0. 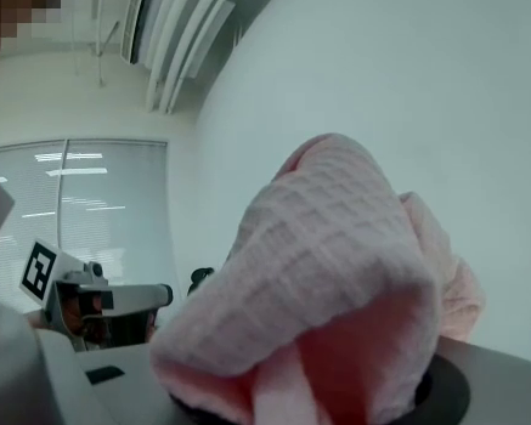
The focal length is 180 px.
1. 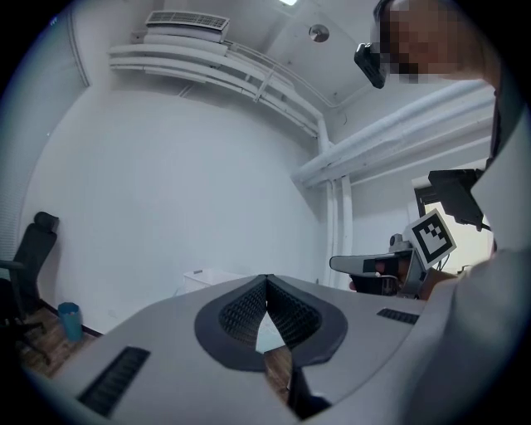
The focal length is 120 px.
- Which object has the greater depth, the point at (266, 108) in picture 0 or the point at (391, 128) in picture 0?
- Farther: the point at (266, 108) in picture 0
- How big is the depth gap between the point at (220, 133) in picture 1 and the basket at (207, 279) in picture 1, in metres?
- It's 0.447 m farther away.
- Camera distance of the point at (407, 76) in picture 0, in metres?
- 0.309 m.
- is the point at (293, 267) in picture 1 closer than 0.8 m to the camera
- no
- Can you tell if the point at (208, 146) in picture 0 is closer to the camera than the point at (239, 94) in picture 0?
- no
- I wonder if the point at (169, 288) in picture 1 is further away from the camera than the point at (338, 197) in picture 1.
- no
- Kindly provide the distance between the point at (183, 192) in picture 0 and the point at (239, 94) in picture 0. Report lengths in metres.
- That's roughly 1.204 m.
